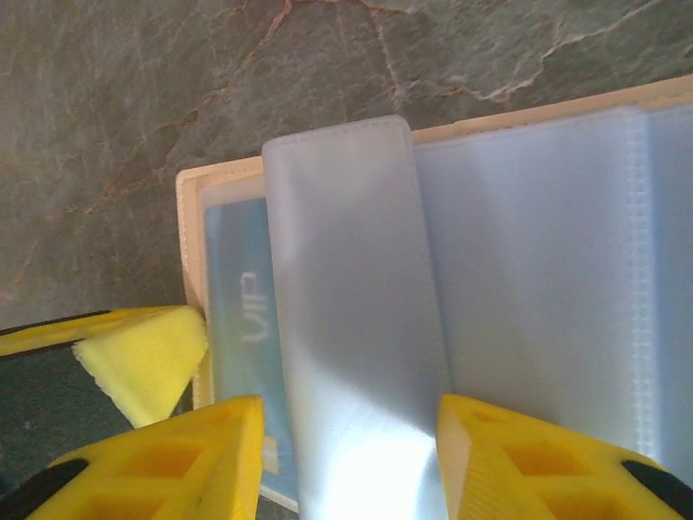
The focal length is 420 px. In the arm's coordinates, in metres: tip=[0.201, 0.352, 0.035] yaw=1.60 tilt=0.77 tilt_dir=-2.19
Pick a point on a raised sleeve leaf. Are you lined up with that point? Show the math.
Raised sleeve leaf: pixel (347, 272)
Going straight down, the gripper lands at: (352, 415)
Gap right in the picture ≈ 0.000 m
Gap up in the picture ≈ 0.032 m
Picture right, in the arm's axes = (cos(yaw), sin(yaw)) = (cos(1.60), sin(1.60)) = (-0.029, 1.000)
Picture up, in the arm's axes = (-sin(yaw), cos(yaw)) = (-1.000, -0.029)
Move = gap right × picture right + gap up × picture up = 0.000 × (-0.029, 1.000) + 0.032 × (-1.000, -0.029) = (-0.032, -0.001) m
Target = tip + move = (0.201, 0.352) + (-0.032, -0.001) = (0.169, 0.351) m
Distance to move = √((-0.032)² + (-0.001)²) = 0.032 m
Lined up (within 0.02 m)? 0.032 ≥ 0.02, so no
